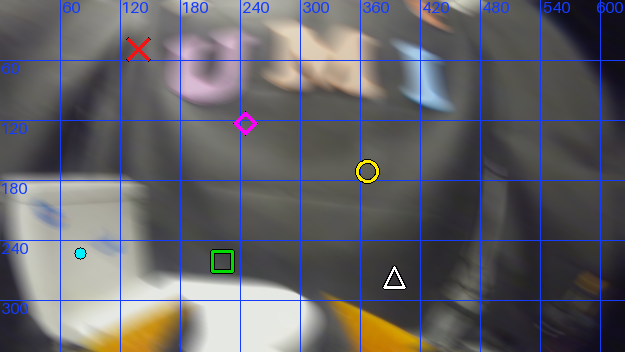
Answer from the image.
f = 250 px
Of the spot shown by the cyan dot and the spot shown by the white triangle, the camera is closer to the spot shown by the cyan dot.
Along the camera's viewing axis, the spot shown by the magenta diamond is 773 mm out.
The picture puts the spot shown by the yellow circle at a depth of 774 mm.
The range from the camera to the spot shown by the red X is 729 mm.
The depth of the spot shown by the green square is 735 mm.
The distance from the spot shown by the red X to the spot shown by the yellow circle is 1028 mm.
